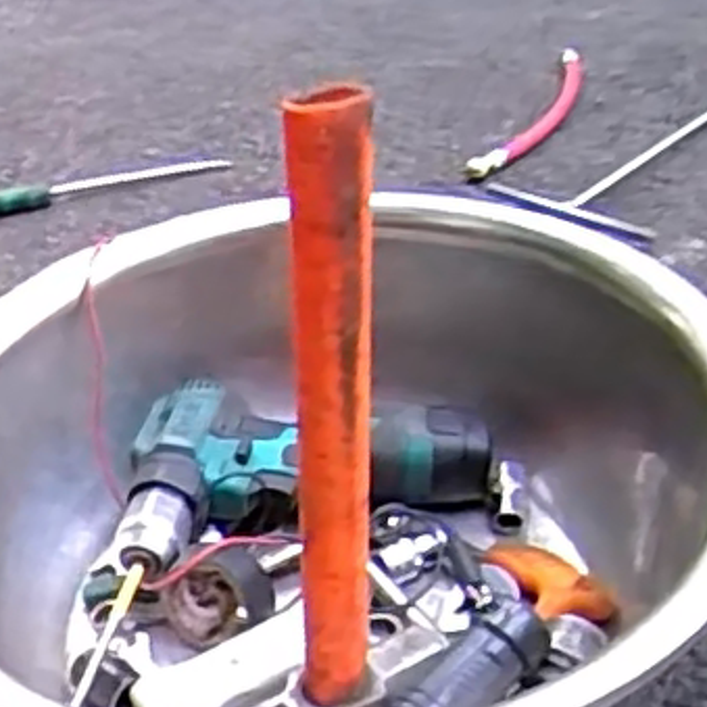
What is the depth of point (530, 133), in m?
1.137
